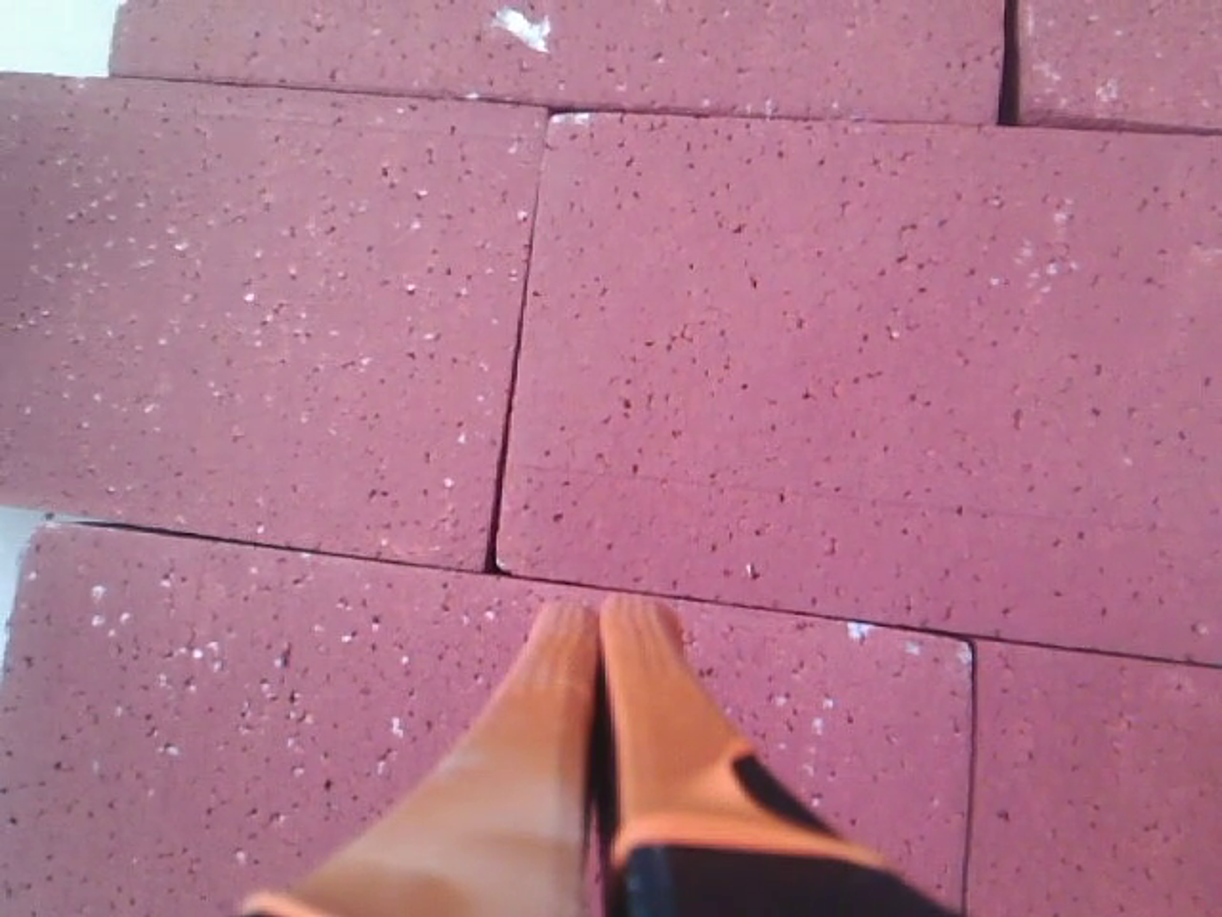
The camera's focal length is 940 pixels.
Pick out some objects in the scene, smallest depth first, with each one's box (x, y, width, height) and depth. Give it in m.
red brick: [968, 644, 254, 273], 0.203 m
red brick: [498, 117, 724, 544], 0.218 m
red brick: [1018, 0, 204, 130], 0.222 m
red brick: [111, 0, 893, 122], 0.230 m
red brick: [0, 527, 970, 390], 0.234 m
red brick: [0, 78, 542, 489], 0.246 m

